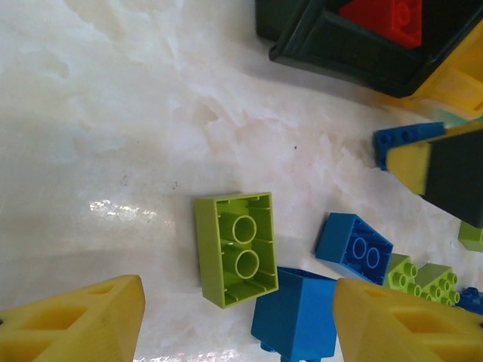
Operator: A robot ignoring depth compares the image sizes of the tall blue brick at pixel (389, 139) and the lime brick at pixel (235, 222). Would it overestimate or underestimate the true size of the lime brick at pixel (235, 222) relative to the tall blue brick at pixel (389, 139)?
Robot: overestimate
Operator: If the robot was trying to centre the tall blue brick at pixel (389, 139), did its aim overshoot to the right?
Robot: no
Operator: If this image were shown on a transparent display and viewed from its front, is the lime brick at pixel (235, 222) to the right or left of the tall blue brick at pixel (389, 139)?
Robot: left
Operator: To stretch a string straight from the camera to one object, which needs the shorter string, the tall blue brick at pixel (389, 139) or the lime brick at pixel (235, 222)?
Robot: the lime brick
